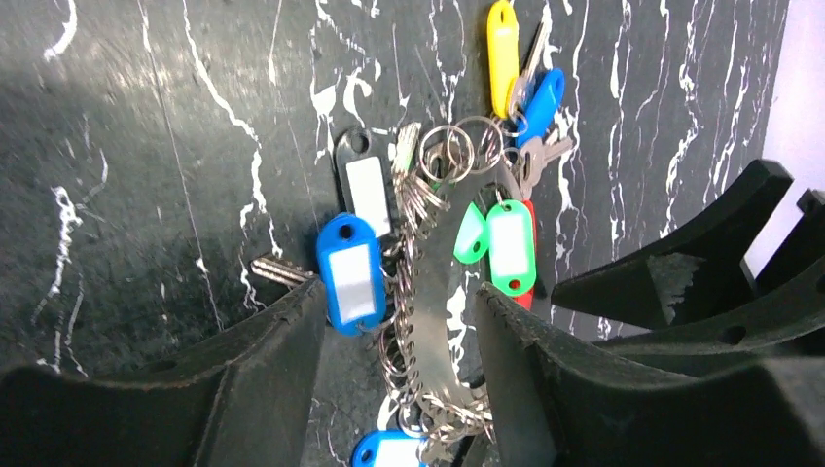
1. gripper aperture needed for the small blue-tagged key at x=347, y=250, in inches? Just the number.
0.9
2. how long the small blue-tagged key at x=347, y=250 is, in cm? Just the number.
4.6
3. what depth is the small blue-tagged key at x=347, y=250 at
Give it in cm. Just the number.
14.6
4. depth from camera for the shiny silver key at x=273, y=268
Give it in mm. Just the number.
142
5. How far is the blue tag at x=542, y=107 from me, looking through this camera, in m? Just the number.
0.202
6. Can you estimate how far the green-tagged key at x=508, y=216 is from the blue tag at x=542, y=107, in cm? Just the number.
5.6
